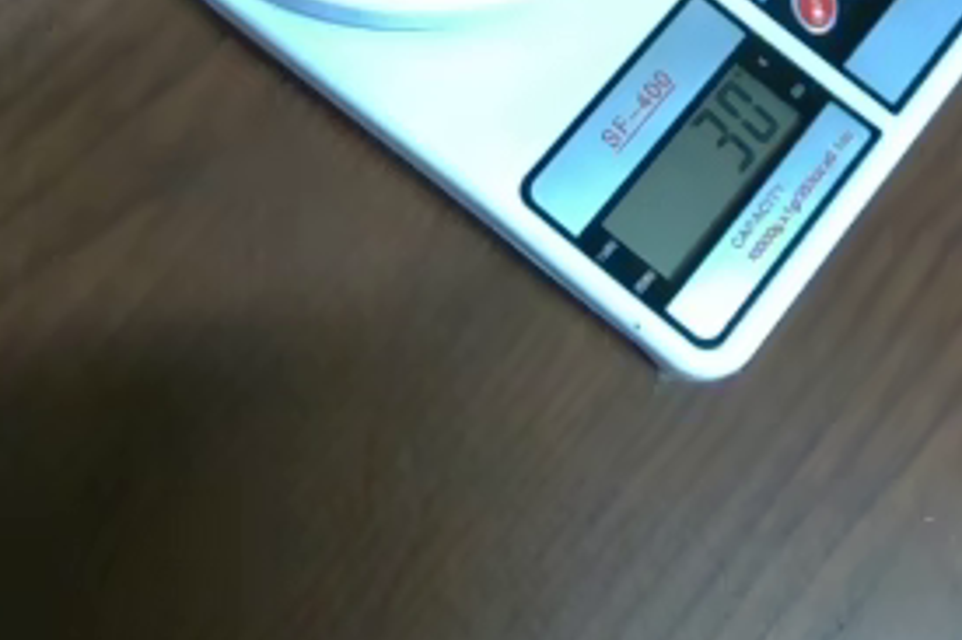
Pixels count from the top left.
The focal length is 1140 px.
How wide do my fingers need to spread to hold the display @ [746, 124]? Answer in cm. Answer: Around 1.9 centimeters across.
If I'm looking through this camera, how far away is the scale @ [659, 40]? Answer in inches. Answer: Approximately 10.2 inches.
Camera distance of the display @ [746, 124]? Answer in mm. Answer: 257 millimeters or so.
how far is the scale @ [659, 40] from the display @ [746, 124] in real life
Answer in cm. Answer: Close to 2.8 centimeters.
